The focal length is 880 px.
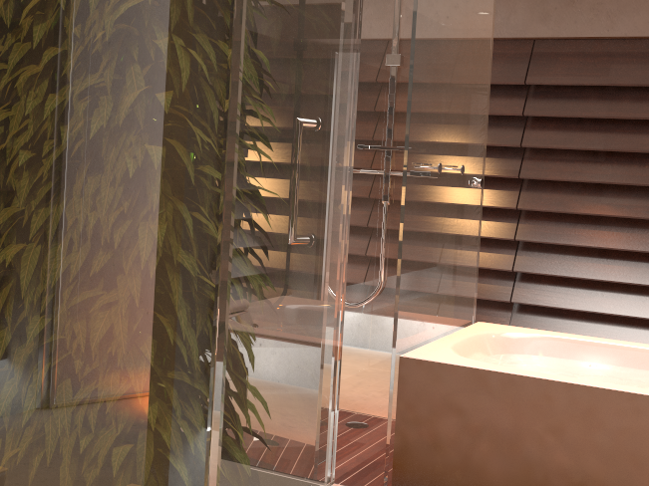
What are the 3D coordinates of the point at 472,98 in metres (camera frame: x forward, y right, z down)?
(3.59, 0.61, -0.60)

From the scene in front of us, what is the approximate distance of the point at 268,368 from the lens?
4.20ft

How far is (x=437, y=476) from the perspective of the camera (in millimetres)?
3045

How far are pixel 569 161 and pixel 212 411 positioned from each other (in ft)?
14.3

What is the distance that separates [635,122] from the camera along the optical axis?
5039 mm

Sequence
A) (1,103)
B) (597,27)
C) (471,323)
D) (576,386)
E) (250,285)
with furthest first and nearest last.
(597,27) → (471,323) → (576,386) → (1,103) → (250,285)

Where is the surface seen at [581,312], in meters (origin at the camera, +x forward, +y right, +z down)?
(5.24, 1.53, 0.41)

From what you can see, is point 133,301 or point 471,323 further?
point 471,323

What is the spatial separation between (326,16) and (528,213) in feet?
13.8

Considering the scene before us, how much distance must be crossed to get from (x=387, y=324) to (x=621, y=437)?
1.48 meters

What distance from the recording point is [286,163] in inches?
50.0

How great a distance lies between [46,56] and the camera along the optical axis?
130 centimetres

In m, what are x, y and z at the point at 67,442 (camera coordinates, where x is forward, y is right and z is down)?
(1.31, -0.37, 0.29)

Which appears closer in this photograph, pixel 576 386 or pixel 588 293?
pixel 576 386

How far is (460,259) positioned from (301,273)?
93.1 inches

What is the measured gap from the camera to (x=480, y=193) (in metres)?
3.79

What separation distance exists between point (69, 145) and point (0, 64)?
19 centimetres

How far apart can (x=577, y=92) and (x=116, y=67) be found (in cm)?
437

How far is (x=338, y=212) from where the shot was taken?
1.43 metres

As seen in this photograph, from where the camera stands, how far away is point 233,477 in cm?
122

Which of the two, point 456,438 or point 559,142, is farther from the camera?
point 559,142

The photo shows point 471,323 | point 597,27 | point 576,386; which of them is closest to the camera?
point 576,386

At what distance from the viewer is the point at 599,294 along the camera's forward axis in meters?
5.15
